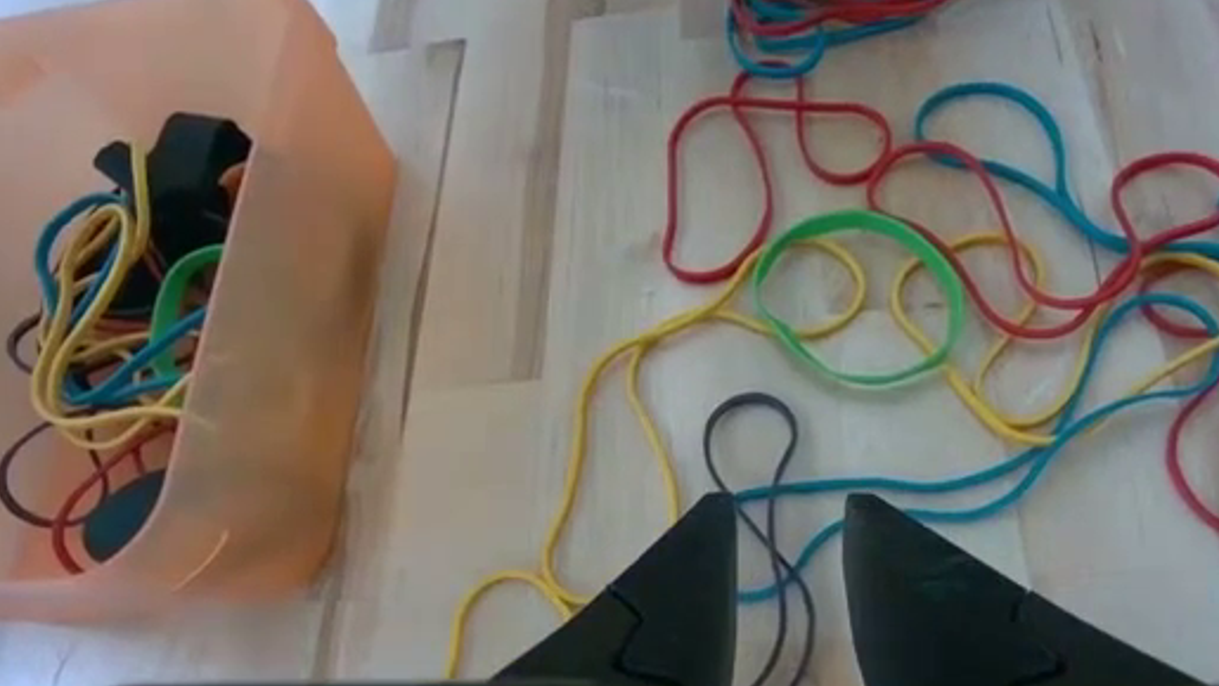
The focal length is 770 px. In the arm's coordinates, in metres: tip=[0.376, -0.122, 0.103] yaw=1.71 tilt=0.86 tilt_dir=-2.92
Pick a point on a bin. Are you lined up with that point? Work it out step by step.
Bin: at (289, 315)
Going straight down, the gripper lands at: (803, 649)
Offset right in the picture ~ -0.137 m
Offset up in the picture ~ 0.085 m
Picture right, in the arm's axes = (cos(yaw), sin(yaw)) = (cos(1.71), sin(1.71)) = (-0.139, 0.990)
Picture up, in the arm's axes = (-sin(yaw), cos(yaw)) = (-0.990, -0.139)
Move = offset right * picture right + offset up * picture up = -0.137 * (-0.139, 0.990) + 0.085 * (-0.990, -0.139) = (-0.065, -0.147) m
Target = tip + move = (0.376, -0.122) + (-0.065, -0.147) = (0.311, -0.269) m
Distance to move = sqrt((-0.065)**2 + (-0.147)**2) = 0.161 m
Lined up (within 0.02 m)? 0.161 >= 0.02, so no
